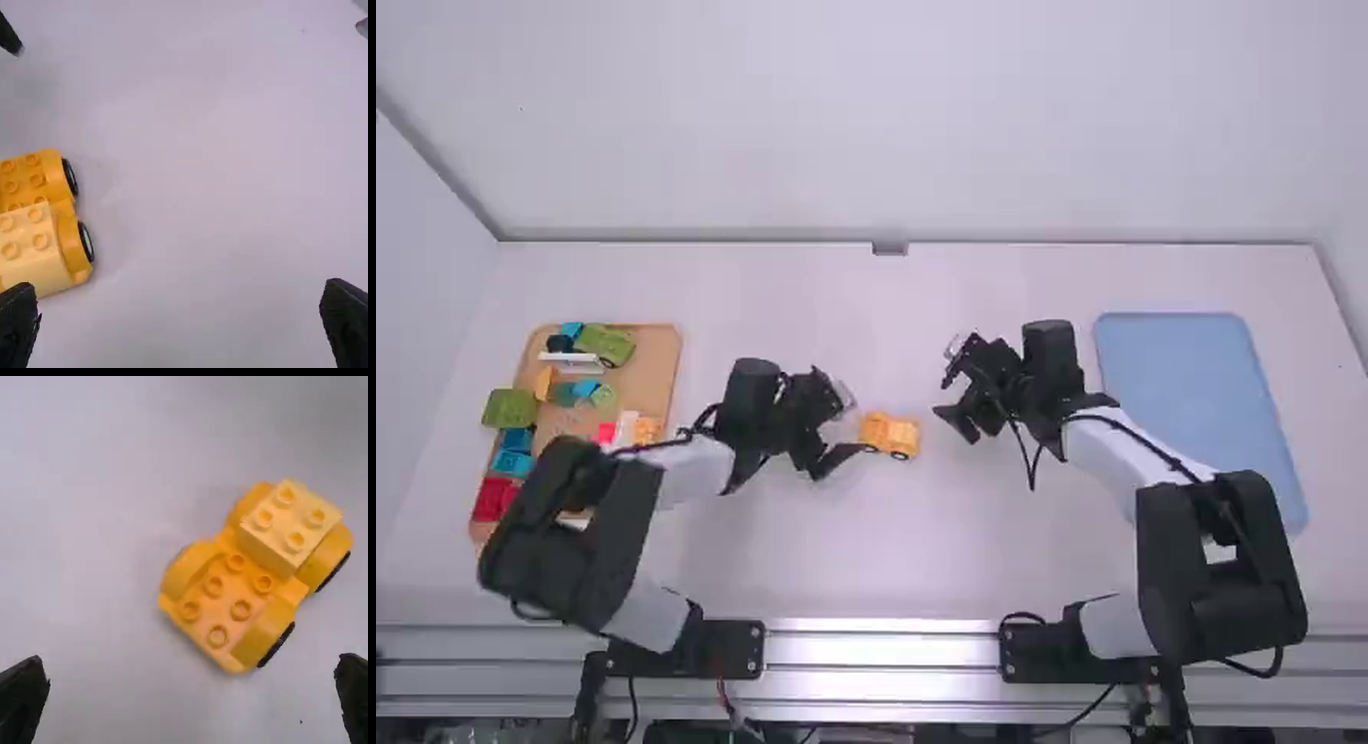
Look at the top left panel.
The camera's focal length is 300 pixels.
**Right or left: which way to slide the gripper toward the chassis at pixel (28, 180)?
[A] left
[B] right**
[A] left

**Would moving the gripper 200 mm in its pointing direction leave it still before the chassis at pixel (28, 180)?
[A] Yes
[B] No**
[B] No

